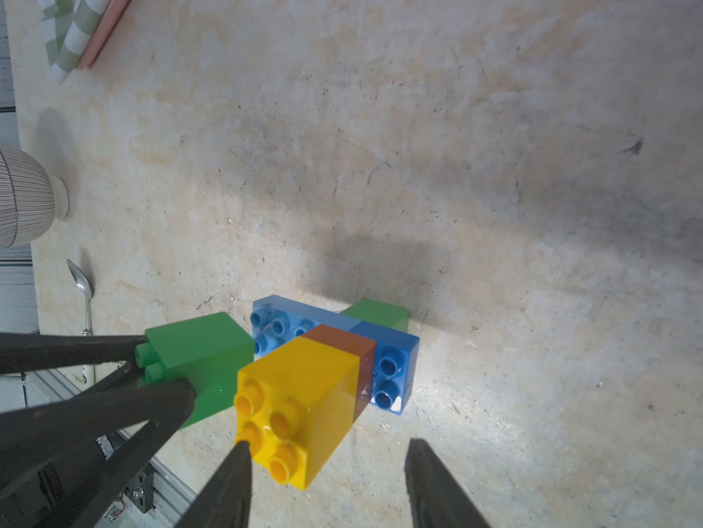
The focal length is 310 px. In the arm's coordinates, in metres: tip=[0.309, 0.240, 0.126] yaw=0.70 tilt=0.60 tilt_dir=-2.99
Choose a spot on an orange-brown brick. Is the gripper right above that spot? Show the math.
Orange-brown brick: pixel (351, 342)
Going straight down, the gripper lands at: (396, 369)
Gap right in the picture ≈ -0.017 m
Gap up in the picture ≈ 0.013 m
Picture right, in the arm's axes = (cos(yaw), sin(yaw)) = (cos(0.70), sin(0.70)) = (0.765, 0.644)
Picture up, in the arm's axes = (-sin(yaw), cos(yaw)) = (-0.644, 0.765)
Move = gap right × picture right + gap up × picture up = -0.017 × (0.765, 0.644) + 0.013 × (-0.644, 0.765) = (-0.021, -0.001) m
Target = tip + move = (0.309, 0.240) + (-0.021, -0.001) = (0.288, 0.239) m
Length of the move = √((-0.021)² + (-0.001)²) = 0.021 m
Lined up (within 0.02 m)? 0.021 ≥ 0.02, so no
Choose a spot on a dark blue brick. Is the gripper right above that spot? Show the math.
Dark blue brick: pixel (389, 360)
Going straight down, the gripper lands at: (396, 369)
Gap right in the picture ≈ -0.004 m
Gap up in the picture ≈ 0.003 m
Picture right, in the arm's axes = (cos(yaw), sin(yaw)) = (cos(0.70), sin(0.70)) = (0.765, 0.644)
Picture up, in the arm's axes = (-sin(yaw), cos(yaw)) = (-0.644, 0.765)
Move = gap right × picture right + gap up × picture up = -0.004 × (0.765, 0.644) + 0.003 × (-0.644, 0.765) = (-0.005, 0.000) m
Target = tip + move = (0.309, 0.240) + (-0.005, 0.000) = (0.304, 0.240) m
Length of the move = √((-0.005)² + 0.000²) = 0.005 m
Lined up (within 0.02 m)? 0.005 < 0.02, so yes
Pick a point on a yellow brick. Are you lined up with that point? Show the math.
Yellow brick: pixel (304, 374)
Going straight down, the gripper lands at: (396, 369)
Gap right in the picture ≈ -0.020 m
Gap up in the picture ≈ 0.012 m
Picture right, in the arm's axes = (cos(yaw), sin(yaw)) = (cos(0.70), sin(0.70)) = (0.765, 0.644)
Picture up, in the arm's axes = (-sin(yaw), cos(yaw)) = (-0.644, 0.765)
Move = gap right × picture right + gap up × picture up = -0.020 × (0.765, 0.644) + 0.012 × (-0.644, 0.765) = (-0.023, -0.004) m
Target = tip + move = (0.309, 0.240) + (-0.023, -0.004) = (0.286, 0.236) m
Length of the move = √((-0.023)² + (-0.004)²) = 0.023 m
Lined up (within 0.02 m)? 0.023 ≥ 0.02, so no
